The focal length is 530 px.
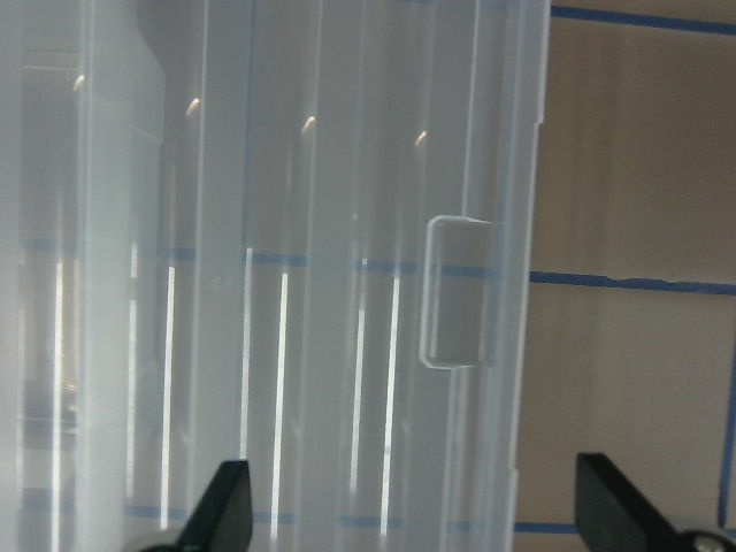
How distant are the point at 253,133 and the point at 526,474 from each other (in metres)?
0.400

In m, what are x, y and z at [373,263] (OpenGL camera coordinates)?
(0.002, 0.011, -0.483)

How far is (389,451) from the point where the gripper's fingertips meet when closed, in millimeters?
351

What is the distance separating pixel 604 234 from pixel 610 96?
12.4cm

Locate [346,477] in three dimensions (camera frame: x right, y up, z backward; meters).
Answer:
(-0.022, -0.187, -0.495)

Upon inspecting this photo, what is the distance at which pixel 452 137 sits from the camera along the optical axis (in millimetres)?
478

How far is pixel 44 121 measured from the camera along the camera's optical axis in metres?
0.458

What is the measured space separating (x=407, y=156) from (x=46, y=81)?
12.49 inches

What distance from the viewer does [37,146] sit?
1.507 feet

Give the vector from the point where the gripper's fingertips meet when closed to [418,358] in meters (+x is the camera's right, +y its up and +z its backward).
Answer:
(0.032, -0.018, -0.330)

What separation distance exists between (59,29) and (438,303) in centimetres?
40.5

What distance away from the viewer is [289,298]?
481 mm

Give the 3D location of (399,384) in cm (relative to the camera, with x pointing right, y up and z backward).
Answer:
(2.7, -10.0, -49.1)

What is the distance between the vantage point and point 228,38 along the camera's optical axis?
1.516ft

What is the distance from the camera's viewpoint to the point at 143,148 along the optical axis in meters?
0.464

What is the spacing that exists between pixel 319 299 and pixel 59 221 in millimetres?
236

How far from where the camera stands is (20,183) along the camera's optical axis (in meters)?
0.461

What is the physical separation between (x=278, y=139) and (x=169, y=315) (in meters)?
0.184

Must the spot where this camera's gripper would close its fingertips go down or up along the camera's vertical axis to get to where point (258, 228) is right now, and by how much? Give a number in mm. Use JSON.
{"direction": "up", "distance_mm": 100}

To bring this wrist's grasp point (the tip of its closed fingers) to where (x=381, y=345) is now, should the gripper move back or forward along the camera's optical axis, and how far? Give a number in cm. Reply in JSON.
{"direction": "forward", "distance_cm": 32.8}

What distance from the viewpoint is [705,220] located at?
0.494 m

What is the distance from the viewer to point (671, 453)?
19.98 inches
